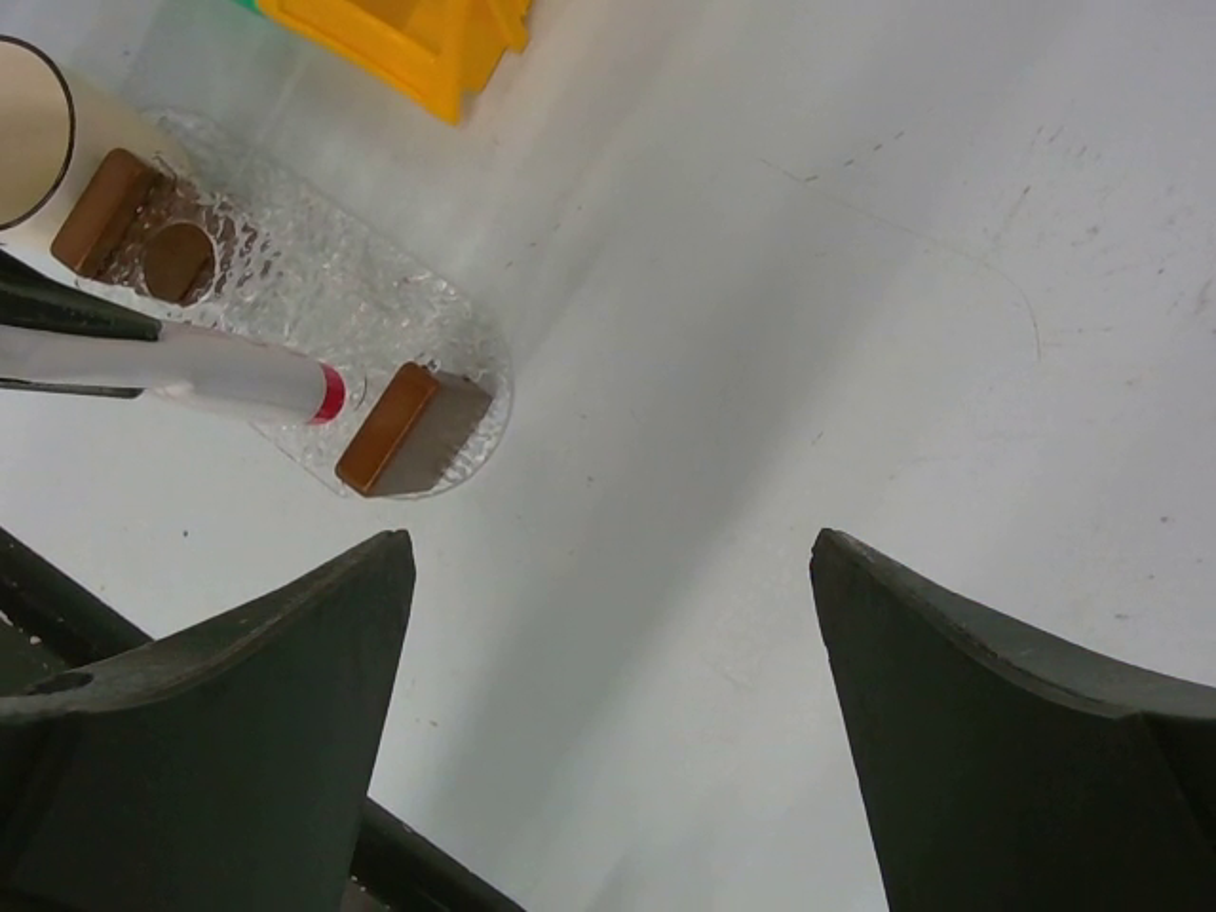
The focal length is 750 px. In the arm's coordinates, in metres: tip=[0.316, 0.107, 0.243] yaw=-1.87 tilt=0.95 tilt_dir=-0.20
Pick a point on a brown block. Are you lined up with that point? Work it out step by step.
Brown block: at (424, 417)
Going straight down, the gripper lands at: (677, 517)
Gap right in the image ≈ -0.102 m
Gap up in the image ≈ 0.045 m
Image right, in the arm's axes = (cos(yaw), sin(yaw)) = (cos(-1.87), sin(-1.87)) = (-0.295, -0.956)
Image up, in the arm's axes = (-sin(yaw), cos(yaw)) = (0.956, -0.295)
Move = gap right × image right + gap up × image up = -0.102 × (-0.295, -0.956) + 0.045 × (0.956, -0.295) = (0.073, 0.084) m
New position = tip + move = (0.316, 0.107) + (0.073, 0.084) = (0.389, 0.191) m
Distance to move = √(0.073² + 0.084²) = 0.111 m
Lined up (within 0.02 m)? 0.111 ≥ 0.02, so no
